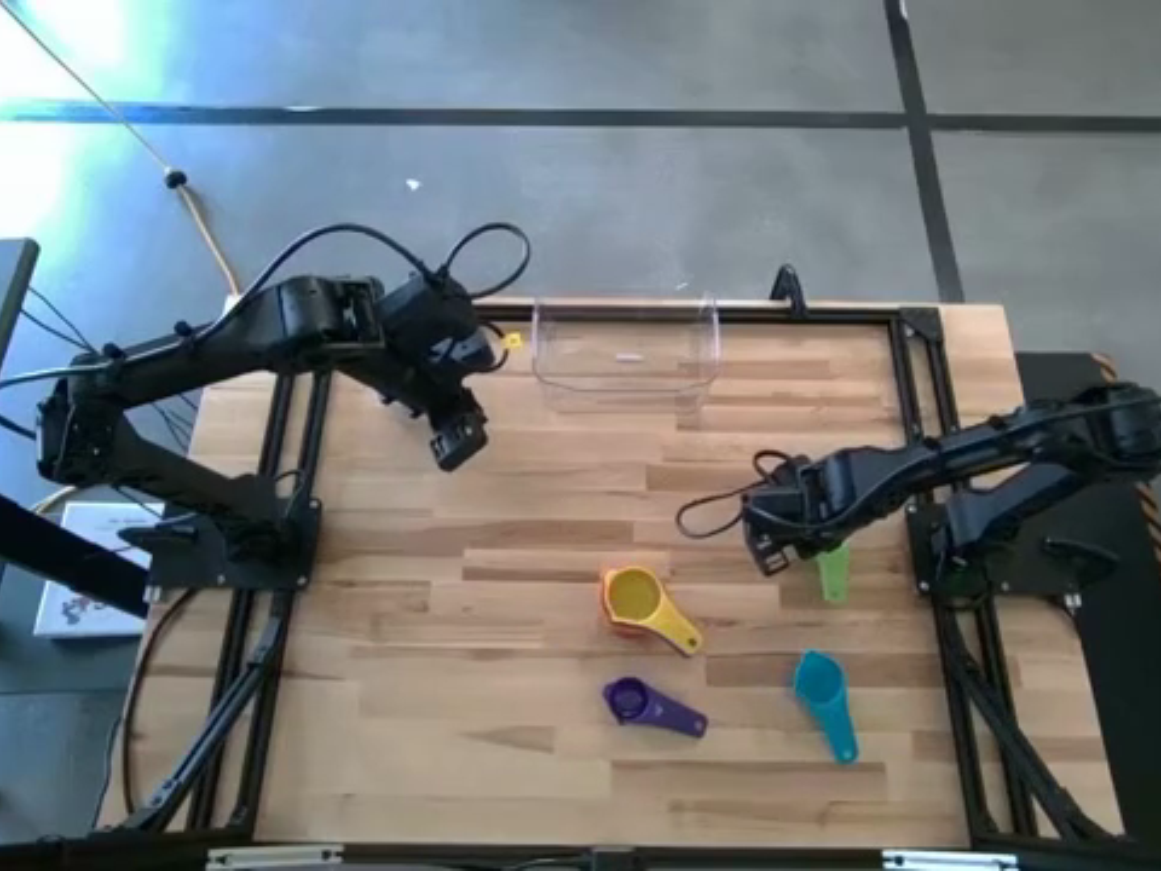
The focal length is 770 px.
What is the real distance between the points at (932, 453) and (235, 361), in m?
0.634
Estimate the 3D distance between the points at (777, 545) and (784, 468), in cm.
9.5
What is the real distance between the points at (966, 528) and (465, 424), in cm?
58.8
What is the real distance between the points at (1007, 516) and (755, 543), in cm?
27.8
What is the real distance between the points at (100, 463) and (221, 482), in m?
0.193
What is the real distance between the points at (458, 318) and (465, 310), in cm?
2.4
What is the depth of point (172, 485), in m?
0.791
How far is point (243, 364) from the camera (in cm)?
65.2
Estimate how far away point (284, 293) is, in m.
0.646
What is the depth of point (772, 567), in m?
0.932
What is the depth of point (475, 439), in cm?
74.5
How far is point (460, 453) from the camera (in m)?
0.750
